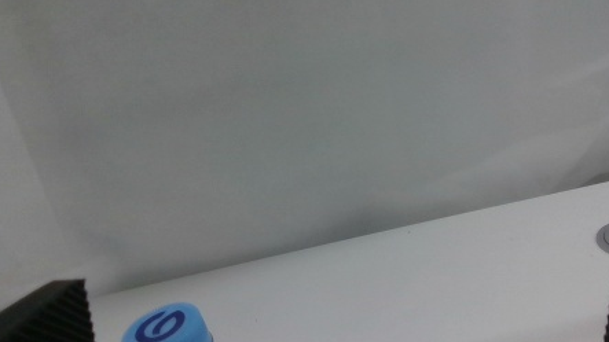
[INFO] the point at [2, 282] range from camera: 618 mm.
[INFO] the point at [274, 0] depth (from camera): 519 mm.
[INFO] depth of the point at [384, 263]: 538 mm.
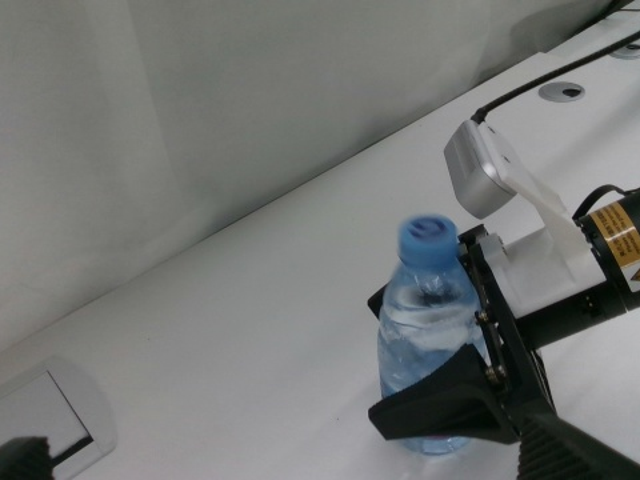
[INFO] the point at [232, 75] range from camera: 540 mm.
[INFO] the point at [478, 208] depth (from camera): 272 mm.
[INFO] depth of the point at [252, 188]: 625 mm.
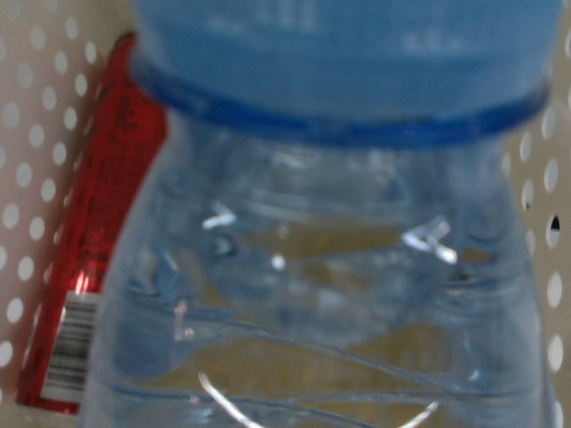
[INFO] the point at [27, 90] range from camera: 228 mm.
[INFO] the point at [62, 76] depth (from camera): 243 mm.
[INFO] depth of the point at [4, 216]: 220 mm.
